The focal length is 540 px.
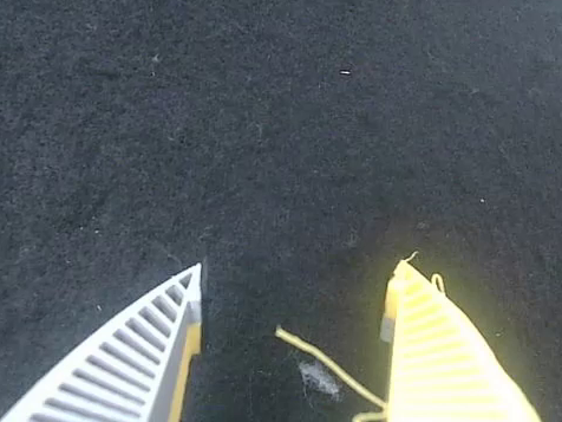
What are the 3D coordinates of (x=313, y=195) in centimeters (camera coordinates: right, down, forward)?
(1.1, -0.5, 18.9)

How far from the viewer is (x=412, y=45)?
230 millimetres

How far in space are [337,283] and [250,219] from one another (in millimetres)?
36

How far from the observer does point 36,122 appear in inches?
6.58

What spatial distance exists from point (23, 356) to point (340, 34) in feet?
0.54

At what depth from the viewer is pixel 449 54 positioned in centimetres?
23.5

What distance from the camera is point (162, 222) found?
169 mm

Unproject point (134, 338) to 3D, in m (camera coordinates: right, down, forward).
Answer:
(-0.029, 0.025, 0.106)

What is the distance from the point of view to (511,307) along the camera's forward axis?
0.650 ft

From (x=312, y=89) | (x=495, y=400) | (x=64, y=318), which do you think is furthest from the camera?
(x=312, y=89)

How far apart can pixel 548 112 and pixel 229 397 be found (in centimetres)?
17.9

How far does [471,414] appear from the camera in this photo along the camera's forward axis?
92 millimetres

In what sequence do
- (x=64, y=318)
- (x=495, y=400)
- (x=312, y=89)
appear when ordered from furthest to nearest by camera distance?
(x=312, y=89) > (x=64, y=318) > (x=495, y=400)

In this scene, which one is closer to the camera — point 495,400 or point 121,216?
point 495,400

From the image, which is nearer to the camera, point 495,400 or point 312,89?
point 495,400

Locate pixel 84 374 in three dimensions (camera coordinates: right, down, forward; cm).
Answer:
(-3.5, 2.9, 9.7)

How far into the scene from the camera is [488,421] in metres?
0.09

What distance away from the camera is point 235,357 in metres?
0.17

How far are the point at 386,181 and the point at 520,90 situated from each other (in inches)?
3.31

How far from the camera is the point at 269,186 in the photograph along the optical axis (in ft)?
0.61

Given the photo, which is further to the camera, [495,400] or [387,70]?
[387,70]

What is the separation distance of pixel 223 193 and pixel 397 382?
0.309 ft

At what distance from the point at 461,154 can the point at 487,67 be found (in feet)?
0.16
